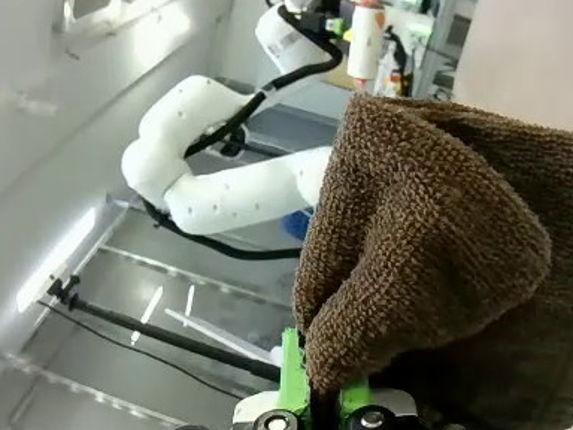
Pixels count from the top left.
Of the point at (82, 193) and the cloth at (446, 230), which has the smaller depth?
the cloth at (446, 230)

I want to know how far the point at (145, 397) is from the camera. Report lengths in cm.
306.3 centimeters

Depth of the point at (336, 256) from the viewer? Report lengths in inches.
4.6 inches

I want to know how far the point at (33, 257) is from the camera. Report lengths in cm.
307.1 centimeters

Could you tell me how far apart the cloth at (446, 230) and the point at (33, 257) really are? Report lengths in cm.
336.9 centimeters

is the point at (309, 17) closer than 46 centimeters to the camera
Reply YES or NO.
NO

